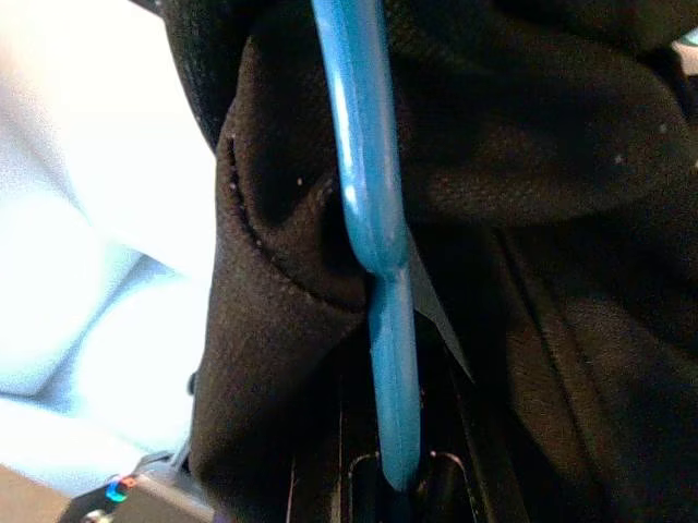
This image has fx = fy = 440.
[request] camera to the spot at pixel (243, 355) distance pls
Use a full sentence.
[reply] The spot at pixel (243, 355) is at a depth of 0.069 m.
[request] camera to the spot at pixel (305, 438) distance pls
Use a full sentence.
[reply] The spot at pixel (305, 438) is at a depth of 0.065 m.
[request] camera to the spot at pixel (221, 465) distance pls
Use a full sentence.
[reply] The spot at pixel (221, 465) is at a depth of 0.072 m.
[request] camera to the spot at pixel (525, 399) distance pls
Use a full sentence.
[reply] The spot at pixel (525, 399) is at a depth of 0.091 m.
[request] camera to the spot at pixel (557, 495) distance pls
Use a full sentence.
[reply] The spot at pixel (557, 495) is at a depth of 0.078 m.
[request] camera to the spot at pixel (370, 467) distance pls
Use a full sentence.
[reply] The spot at pixel (370, 467) is at a depth of 0.064 m.
